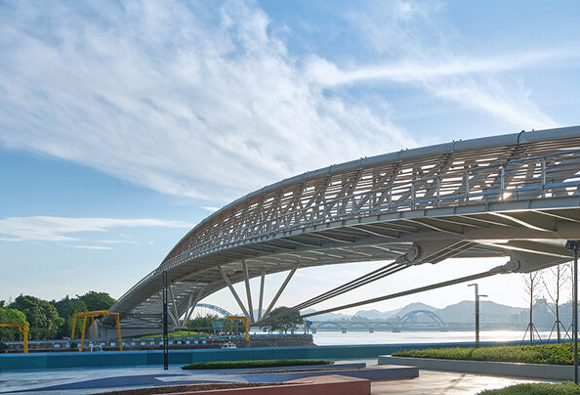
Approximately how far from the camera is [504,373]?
2310cm

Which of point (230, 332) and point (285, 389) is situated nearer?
point (285, 389)

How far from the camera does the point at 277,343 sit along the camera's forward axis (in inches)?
1988

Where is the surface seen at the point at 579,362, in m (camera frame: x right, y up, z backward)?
(10.92, -6.21, -21.04)

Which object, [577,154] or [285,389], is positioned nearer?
[285,389]

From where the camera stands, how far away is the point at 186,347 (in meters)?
43.1

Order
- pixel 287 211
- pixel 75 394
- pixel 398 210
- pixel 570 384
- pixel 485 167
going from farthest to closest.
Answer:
pixel 287 211
pixel 398 210
pixel 485 167
pixel 75 394
pixel 570 384

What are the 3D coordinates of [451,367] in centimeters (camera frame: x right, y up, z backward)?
(739, -775, -2591)

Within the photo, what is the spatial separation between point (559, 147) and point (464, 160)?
4.98 m

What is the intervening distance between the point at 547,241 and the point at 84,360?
2398 centimetres

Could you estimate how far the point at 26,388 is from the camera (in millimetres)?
20532

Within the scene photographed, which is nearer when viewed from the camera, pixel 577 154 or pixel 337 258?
pixel 577 154

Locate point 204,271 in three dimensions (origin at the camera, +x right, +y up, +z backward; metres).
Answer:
(-7.97, -6.95, -55.19)

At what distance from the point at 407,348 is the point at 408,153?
18.0 m

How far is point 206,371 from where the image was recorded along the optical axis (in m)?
25.1

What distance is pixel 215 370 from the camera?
82.7 feet

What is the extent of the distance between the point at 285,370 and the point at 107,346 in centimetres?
2786

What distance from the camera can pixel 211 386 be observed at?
15.5 metres

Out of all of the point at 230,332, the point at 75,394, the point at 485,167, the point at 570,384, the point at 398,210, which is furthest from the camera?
the point at 230,332

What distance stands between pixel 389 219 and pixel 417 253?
4855 mm

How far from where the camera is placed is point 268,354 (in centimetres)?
3545

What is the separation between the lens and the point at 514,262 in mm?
29754

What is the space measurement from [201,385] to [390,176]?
19267 mm
